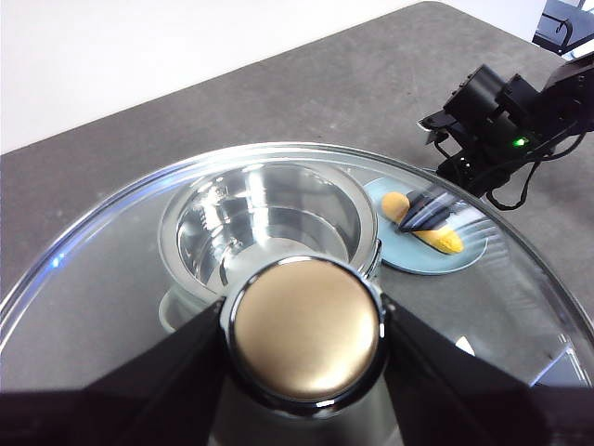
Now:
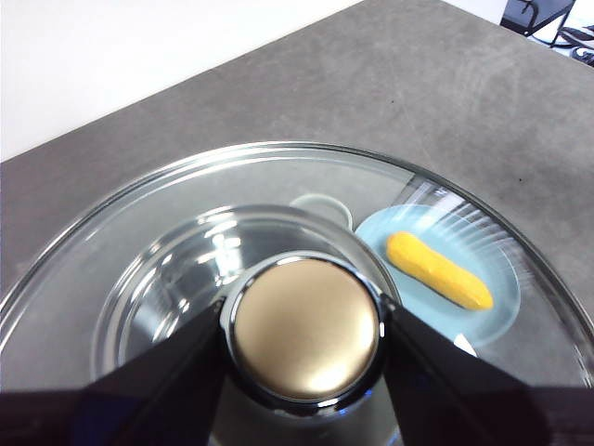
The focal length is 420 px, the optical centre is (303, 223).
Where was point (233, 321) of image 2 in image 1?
moved
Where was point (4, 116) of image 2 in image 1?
[93, 85]
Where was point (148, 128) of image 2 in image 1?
[203, 104]
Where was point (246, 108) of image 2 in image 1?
[283, 93]
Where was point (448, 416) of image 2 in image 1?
on the gripper
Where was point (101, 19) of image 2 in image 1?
[174, 14]
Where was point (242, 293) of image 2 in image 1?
moved
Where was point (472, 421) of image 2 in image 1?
on the gripper
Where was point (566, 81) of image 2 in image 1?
hidden
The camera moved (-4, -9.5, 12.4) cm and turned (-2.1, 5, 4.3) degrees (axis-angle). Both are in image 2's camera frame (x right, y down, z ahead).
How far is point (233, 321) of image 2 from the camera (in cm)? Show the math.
In image 1: it moved, so can't triangulate
Estimated depth ≈ 10.2 cm
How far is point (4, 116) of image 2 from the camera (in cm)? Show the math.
In image 1: (93, 85)
Lens distortion: small
With the camera's turn undone = (93, 85) rotated by (2.1, -5, -4.3) degrees = (31, 79)
Disparity in y = 79 − 116 = -37 px
Pixels from centre = 79 − 223 = -144 px
Depth = (focal length × move down − pixels from centre × move ahead) / disparity = (420 × (-9.5) − (-144) × 12.4) / (-37) = (-3990 − (-1785.6)) / (-37) = -2204.4 / (-37) = 59.6 cm
